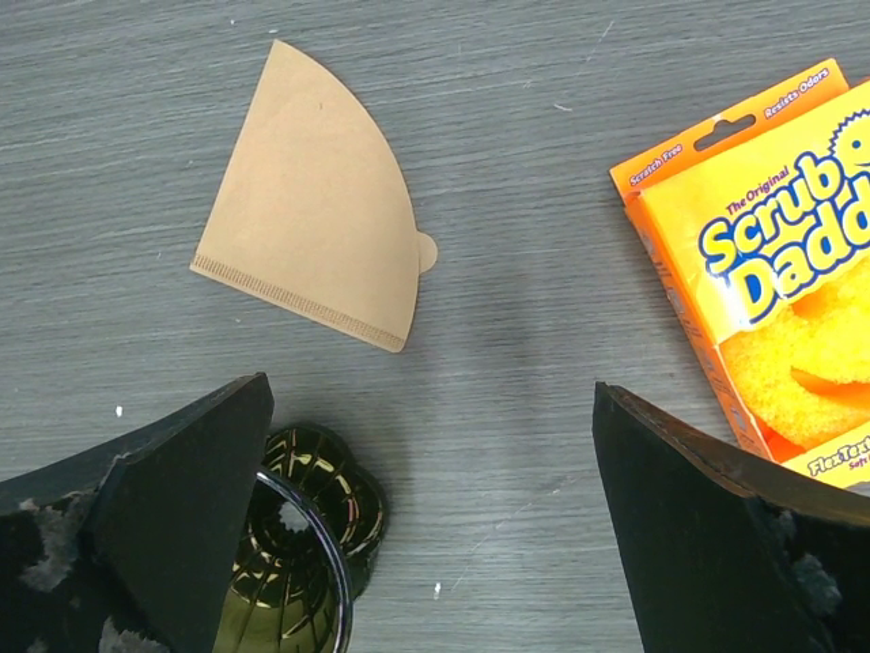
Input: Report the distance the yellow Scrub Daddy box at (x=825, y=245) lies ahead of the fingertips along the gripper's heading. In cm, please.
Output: Around 8 cm forward.
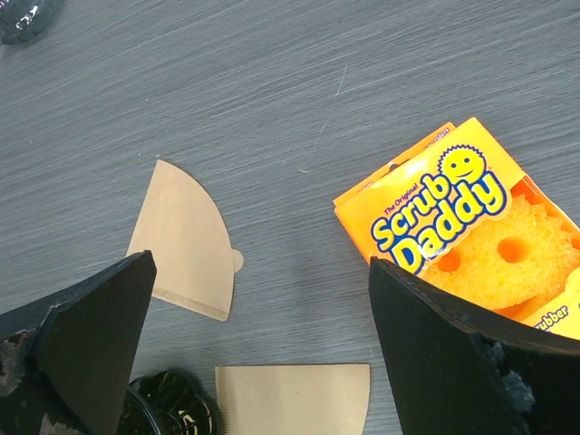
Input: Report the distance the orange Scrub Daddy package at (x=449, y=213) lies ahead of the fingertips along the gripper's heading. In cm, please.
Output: Around 7 cm forward.
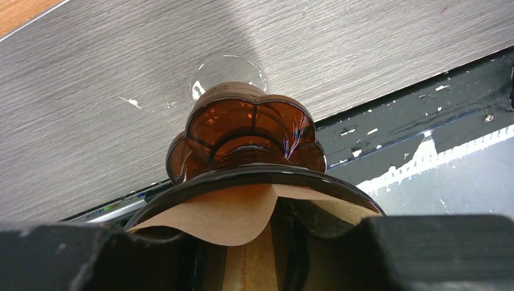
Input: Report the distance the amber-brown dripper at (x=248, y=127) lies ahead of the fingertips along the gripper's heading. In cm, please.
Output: Around 2 cm forward.
